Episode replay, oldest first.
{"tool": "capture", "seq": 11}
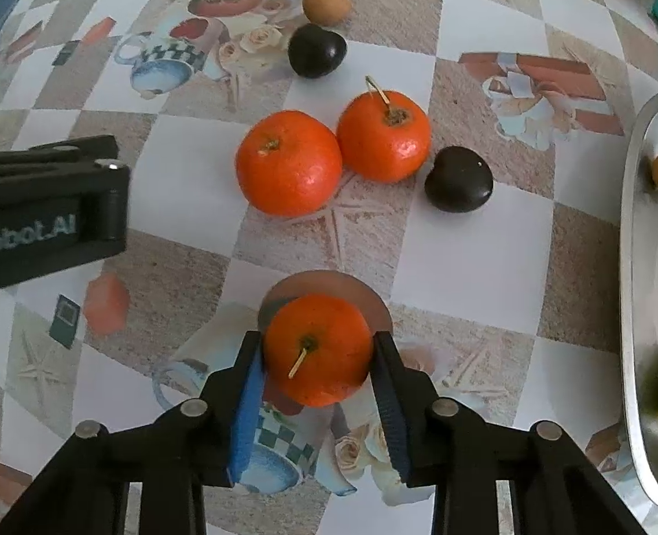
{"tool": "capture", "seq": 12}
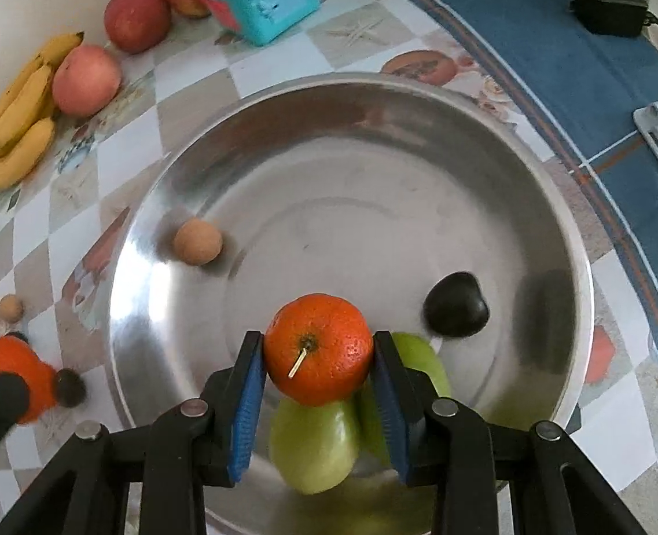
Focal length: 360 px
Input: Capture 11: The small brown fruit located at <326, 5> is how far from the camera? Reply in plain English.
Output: It's about 14.3 cm away.
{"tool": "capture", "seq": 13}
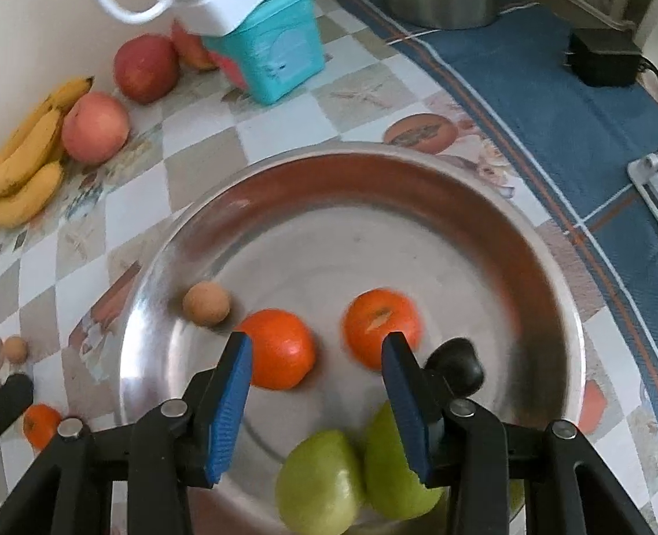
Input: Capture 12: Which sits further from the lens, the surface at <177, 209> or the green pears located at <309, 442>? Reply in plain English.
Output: Looks like the surface at <177, 209>.
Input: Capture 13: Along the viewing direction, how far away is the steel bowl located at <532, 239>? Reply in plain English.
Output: The depth is 14.8 cm.
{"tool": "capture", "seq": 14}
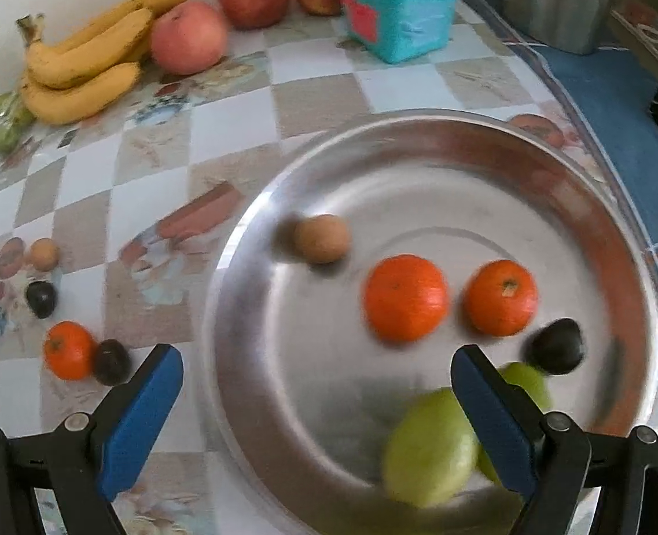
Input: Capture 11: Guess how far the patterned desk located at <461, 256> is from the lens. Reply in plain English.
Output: I'd estimate 13.9 cm.
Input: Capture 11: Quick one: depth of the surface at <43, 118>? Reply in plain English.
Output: Around 16.9 cm.
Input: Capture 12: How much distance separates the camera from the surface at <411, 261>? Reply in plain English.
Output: 17.2 cm.
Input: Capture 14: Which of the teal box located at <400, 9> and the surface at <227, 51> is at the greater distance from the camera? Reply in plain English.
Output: The surface at <227, 51>, by depth.
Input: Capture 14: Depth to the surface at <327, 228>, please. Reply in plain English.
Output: The surface at <327, 228> sits about 17.9 cm away.
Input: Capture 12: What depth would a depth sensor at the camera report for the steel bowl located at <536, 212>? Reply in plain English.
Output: Approximately 13.9 cm.
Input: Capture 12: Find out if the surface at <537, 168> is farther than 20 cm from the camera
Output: Nope
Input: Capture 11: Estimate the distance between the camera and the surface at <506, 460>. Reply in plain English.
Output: The camera is 6.7 cm from the surface at <506, 460>.
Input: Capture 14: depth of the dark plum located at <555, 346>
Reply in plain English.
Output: The depth is 14.6 cm.
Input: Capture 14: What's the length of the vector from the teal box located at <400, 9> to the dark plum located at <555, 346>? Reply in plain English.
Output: Looks like 23.5 cm.
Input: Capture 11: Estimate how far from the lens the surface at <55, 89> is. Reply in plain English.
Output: I'd say 17.3 cm.
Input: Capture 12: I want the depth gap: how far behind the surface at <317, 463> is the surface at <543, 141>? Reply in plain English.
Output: Close to 4.8 cm.
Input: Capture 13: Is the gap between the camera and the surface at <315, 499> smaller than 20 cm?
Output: Yep
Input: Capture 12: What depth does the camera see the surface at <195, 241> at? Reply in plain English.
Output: Approximately 17.8 cm.
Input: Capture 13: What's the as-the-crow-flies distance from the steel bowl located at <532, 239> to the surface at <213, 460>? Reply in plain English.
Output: Roughly 15.6 cm in a straight line.
